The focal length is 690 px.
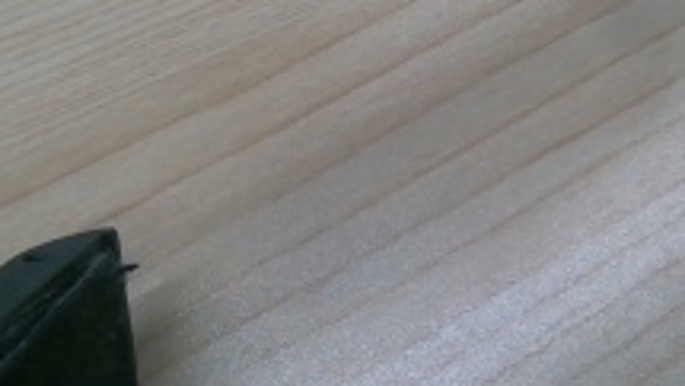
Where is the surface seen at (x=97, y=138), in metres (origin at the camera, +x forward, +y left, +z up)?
(0.117, 0.040, 0.009)

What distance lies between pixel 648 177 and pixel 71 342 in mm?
84

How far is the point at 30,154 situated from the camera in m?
0.116

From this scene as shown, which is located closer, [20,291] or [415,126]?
[20,291]

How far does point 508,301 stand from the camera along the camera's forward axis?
0.098 metres

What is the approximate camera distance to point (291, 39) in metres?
0.123

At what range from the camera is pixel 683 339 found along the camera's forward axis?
0.305 feet

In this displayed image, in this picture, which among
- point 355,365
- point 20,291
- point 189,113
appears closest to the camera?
point 20,291

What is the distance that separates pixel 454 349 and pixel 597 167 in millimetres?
38

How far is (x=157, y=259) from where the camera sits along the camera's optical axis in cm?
10.5

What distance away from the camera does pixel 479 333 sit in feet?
0.315

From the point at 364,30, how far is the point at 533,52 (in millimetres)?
30

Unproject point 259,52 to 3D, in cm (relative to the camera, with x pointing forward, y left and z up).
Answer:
(12.3, 1.4, 2.4)

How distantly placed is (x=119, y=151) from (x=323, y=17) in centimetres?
4.2

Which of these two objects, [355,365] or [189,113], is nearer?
[355,365]

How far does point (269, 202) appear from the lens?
0.108 metres

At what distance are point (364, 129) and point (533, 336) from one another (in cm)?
4.3

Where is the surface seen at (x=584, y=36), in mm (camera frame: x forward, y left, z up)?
(119, -43, 27)

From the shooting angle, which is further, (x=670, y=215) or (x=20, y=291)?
(x=670, y=215)

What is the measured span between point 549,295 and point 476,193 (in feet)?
0.064

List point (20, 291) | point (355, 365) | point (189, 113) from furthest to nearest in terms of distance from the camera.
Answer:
point (189, 113) > point (355, 365) > point (20, 291)

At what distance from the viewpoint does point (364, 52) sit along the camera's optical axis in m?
0.121

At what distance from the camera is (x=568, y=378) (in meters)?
0.092
